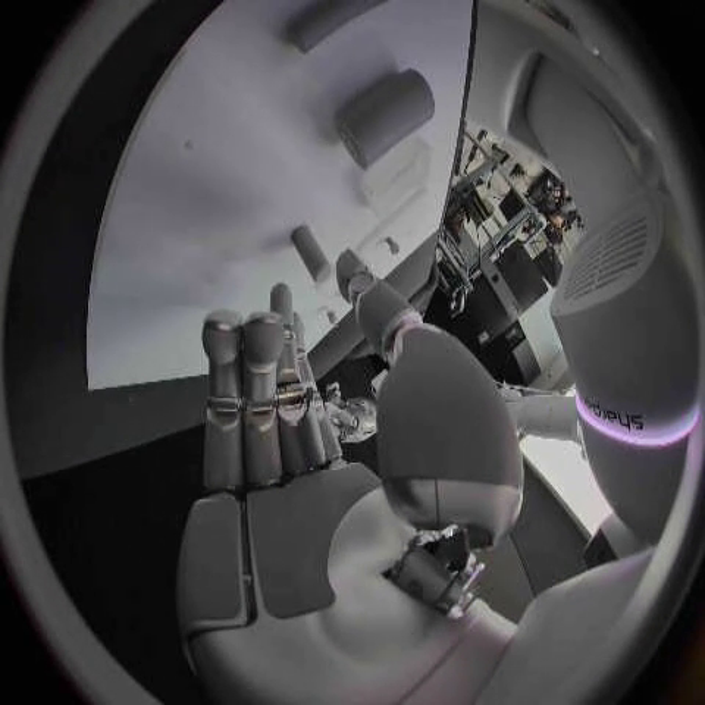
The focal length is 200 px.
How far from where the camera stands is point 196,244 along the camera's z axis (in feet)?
0.30

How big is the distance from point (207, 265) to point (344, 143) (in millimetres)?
114

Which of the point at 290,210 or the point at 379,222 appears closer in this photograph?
the point at 290,210

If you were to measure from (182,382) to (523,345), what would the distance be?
12.262ft

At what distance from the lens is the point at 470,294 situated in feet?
3.58

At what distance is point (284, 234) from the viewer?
0.461 ft

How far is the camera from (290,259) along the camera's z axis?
0.547 ft

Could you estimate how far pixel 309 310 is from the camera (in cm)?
28.0

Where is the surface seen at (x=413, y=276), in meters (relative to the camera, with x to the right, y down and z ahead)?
(0.192, -0.175, 0.540)

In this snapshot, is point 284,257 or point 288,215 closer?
point 288,215

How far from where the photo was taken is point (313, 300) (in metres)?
0.27

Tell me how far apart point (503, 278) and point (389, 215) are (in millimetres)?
1161

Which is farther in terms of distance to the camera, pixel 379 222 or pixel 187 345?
pixel 379 222

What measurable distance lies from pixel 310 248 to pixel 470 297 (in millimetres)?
1274

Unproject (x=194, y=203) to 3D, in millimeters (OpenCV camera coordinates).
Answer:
(-82, -64, 75)

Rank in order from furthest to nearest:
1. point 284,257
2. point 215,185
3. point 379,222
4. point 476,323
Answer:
1. point 476,323
2. point 379,222
3. point 284,257
4. point 215,185

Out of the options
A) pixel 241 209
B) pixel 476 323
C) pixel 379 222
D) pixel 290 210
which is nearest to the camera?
pixel 241 209

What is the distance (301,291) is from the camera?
0.740 feet

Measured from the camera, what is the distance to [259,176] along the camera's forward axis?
9.2cm

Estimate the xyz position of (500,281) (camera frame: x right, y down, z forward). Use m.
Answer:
(0.911, -0.336, 0.941)

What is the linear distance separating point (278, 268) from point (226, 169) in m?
0.09

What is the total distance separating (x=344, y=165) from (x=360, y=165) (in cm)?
2.6

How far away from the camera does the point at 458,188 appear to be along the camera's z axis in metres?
0.91
